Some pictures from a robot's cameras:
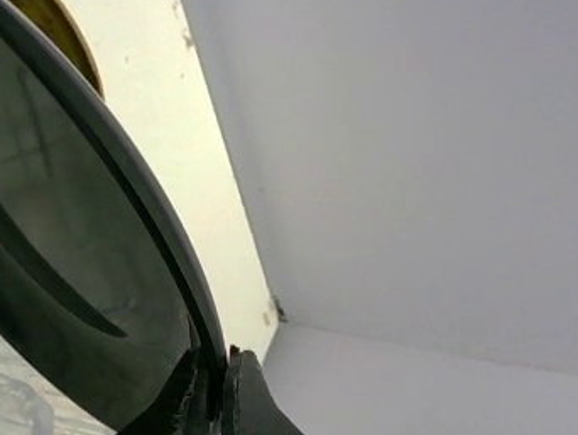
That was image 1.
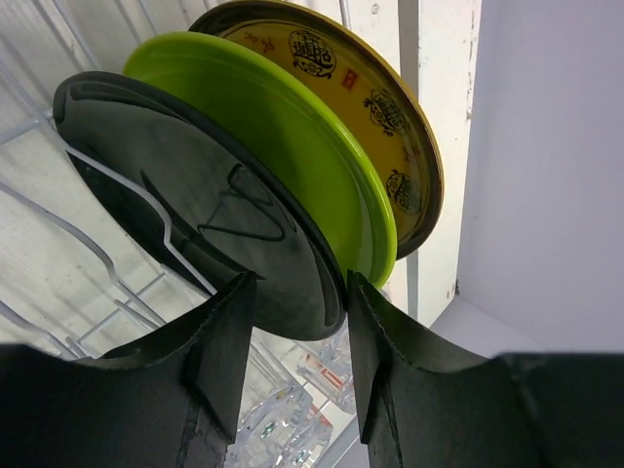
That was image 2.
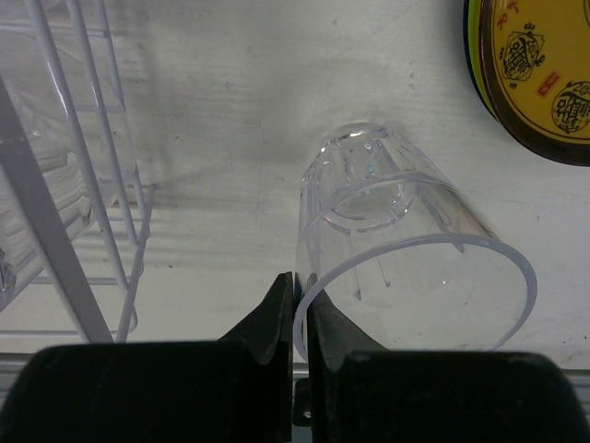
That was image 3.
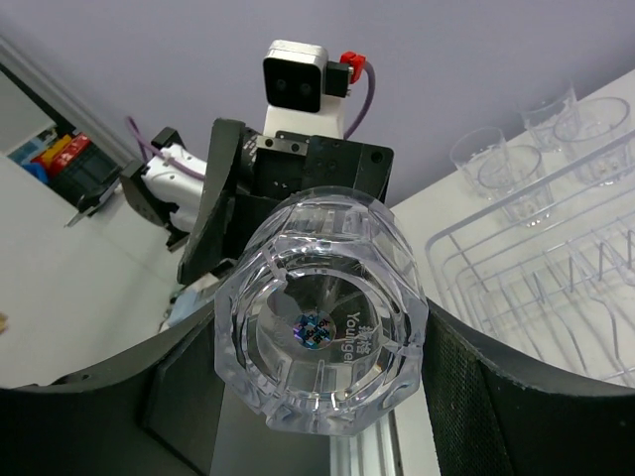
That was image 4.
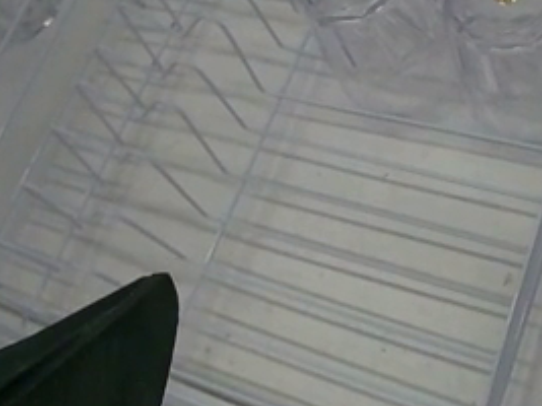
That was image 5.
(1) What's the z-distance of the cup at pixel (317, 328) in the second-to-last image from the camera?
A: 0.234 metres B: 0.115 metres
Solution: B
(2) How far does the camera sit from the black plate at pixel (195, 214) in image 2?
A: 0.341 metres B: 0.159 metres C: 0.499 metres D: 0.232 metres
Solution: B
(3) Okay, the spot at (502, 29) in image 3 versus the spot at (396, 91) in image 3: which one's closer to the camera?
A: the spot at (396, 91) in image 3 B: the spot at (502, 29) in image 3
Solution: B
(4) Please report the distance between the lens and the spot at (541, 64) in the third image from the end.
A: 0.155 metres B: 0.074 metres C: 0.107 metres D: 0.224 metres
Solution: A
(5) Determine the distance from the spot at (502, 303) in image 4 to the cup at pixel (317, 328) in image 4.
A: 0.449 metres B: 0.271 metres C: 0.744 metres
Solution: A
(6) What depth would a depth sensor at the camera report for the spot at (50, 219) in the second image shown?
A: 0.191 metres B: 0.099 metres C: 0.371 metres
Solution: A
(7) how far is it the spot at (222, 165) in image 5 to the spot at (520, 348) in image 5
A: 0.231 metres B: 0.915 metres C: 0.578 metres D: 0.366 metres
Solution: A
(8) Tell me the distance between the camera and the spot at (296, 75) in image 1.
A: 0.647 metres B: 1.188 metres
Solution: A
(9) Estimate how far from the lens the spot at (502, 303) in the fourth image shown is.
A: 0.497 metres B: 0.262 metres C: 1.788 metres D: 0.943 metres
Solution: A
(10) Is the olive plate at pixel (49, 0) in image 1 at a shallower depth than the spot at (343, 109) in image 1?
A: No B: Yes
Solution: B
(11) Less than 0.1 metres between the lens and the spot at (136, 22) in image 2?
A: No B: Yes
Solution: A
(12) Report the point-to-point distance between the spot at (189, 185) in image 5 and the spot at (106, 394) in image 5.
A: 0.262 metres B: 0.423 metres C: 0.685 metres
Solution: B
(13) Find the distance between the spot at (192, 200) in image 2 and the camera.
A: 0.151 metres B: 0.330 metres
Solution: A
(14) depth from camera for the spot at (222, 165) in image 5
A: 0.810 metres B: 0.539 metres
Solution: B
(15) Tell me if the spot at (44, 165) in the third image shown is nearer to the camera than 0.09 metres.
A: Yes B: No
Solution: B
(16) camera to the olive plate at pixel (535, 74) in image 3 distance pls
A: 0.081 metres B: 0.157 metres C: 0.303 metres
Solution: B
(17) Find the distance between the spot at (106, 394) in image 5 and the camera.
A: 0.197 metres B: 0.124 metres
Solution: B
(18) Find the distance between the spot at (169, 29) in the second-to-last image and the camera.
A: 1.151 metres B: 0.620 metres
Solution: B
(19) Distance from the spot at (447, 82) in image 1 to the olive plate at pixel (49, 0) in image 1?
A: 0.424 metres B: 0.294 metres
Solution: A
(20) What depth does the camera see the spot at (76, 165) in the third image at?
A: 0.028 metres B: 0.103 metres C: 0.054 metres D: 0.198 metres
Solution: D
